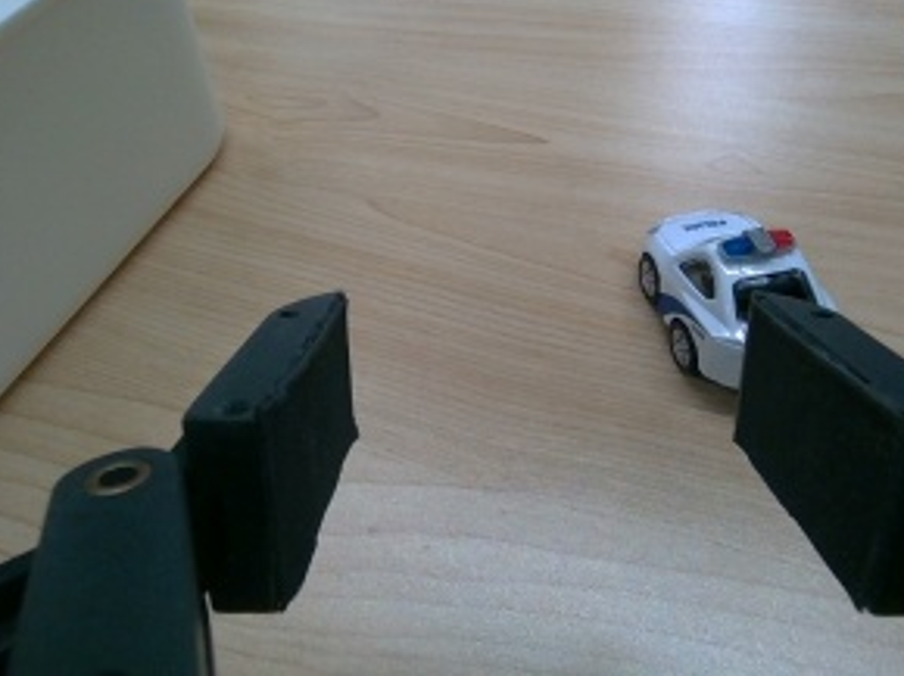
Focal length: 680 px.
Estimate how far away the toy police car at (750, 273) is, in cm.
18.8
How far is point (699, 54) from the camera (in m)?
0.31
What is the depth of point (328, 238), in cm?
24.2
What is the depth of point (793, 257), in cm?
18.7
